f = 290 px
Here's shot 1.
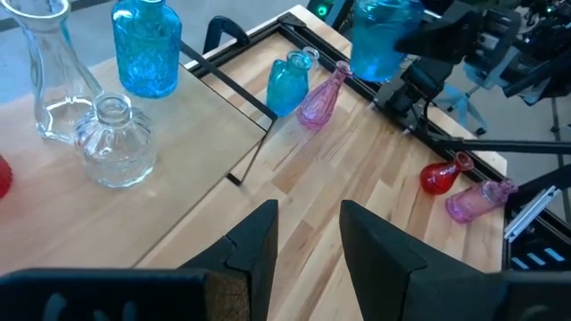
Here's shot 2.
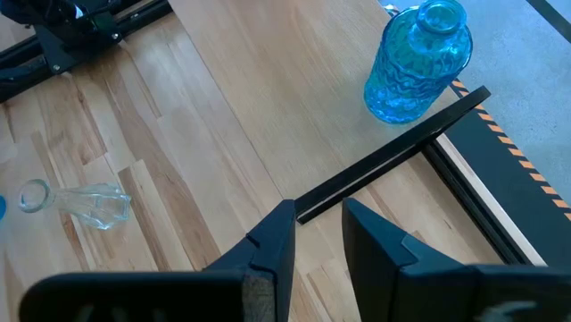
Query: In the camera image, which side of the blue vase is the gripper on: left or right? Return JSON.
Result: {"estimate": "left"}
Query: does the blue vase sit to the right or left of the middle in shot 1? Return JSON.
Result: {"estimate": "left"}
